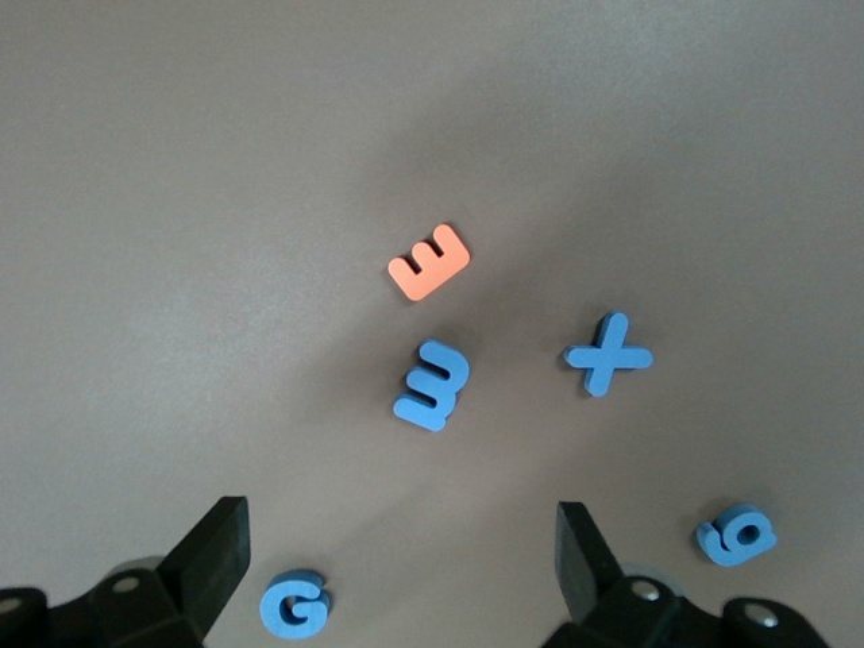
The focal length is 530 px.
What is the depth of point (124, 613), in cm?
9.6
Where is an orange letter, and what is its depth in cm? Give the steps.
Pixel: (436, 266)
Opposite edges: (398, 286), (460, 240)
Size in the image = sqrt((460 - 398)^2 + (286 - 240)^2) = 77 px
True size: about 3.2 cm
Depth = focal length * true size / size in the image = 530 * 3.2 / 77 = 22.0 cm
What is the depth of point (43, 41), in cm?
20.6
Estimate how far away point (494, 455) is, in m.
0.24
